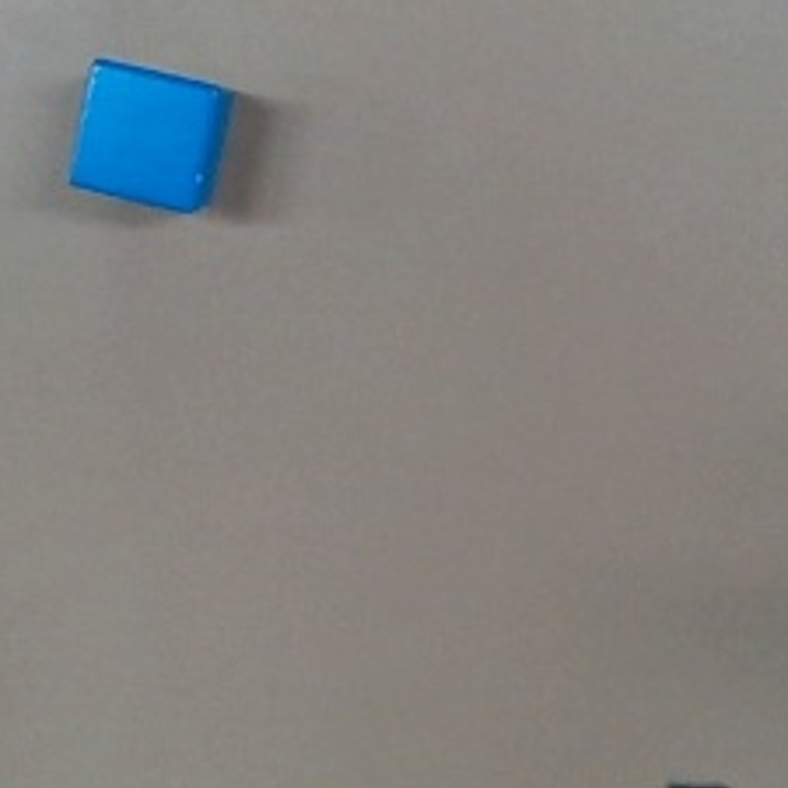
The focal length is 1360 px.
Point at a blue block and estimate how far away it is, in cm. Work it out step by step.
Location: (155, 127)
Opposite edges: (82, 122), (219, 152)
Size in the image = √((219 - 82)² + (152 - 122)²) = 140 px
Real size ≈ 5.3 cm
Distance from the camera = focal length × real size / size in the image = 1360 × 5.3 / 140 = 51.5 cm
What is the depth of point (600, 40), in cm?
54.7
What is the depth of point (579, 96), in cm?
55.1
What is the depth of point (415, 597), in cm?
58.4
